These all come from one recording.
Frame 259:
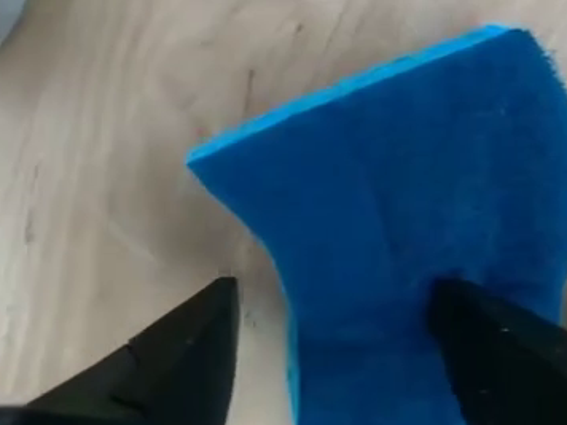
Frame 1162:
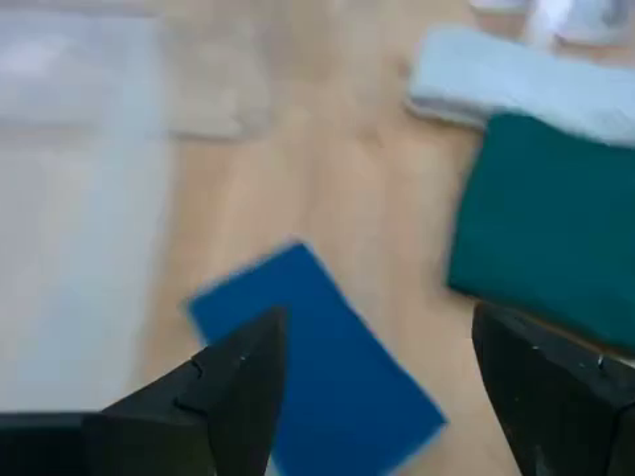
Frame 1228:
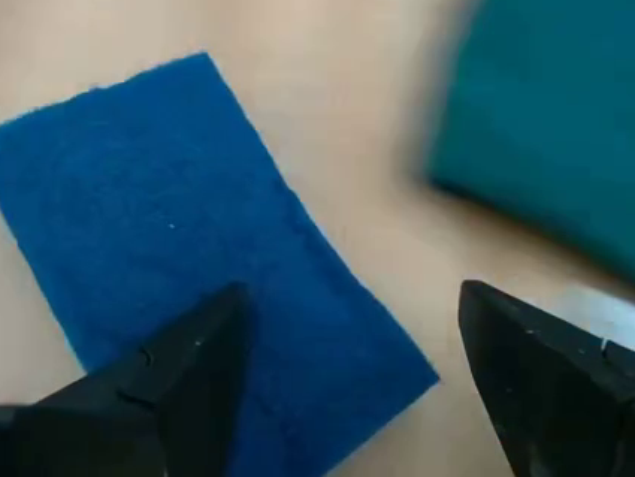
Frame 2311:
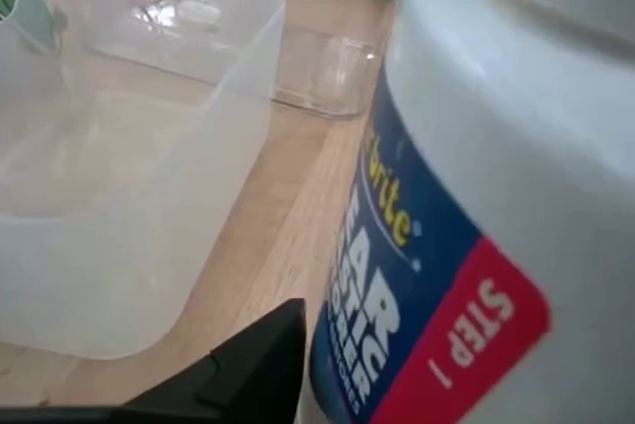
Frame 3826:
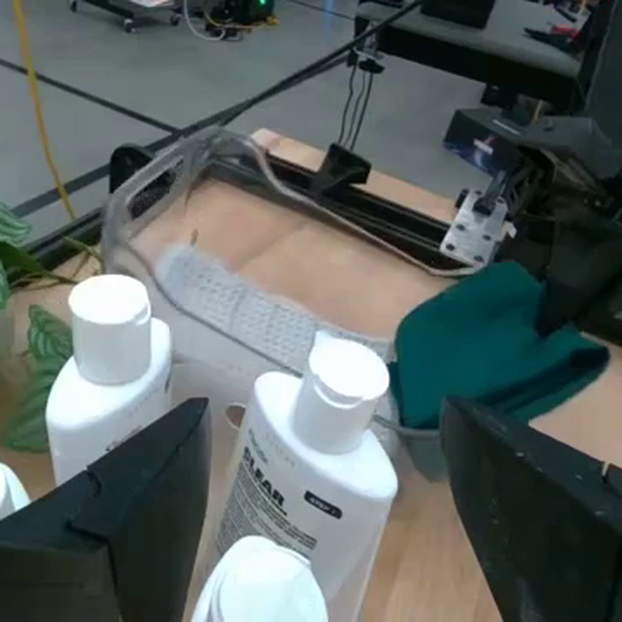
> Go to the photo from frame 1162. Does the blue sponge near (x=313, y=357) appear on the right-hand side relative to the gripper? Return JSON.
{"answer": false}
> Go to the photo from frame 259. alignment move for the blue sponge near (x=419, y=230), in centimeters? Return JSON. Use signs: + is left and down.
{"left_cm": -1.7, "down_cm": -1.5}
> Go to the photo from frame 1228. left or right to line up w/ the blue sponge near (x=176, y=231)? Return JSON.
{"answer": "left"}
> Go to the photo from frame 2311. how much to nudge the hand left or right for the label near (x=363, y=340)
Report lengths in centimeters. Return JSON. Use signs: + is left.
{"left_cm": 0.8}
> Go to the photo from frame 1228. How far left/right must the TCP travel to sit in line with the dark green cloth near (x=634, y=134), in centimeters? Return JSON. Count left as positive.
{"left_cm": -9.6}
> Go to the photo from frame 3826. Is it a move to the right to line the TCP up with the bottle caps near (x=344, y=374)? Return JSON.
{"answer": true}
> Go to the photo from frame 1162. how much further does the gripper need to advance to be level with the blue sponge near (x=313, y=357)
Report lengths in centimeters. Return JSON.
{"answer_cm": 6.5}
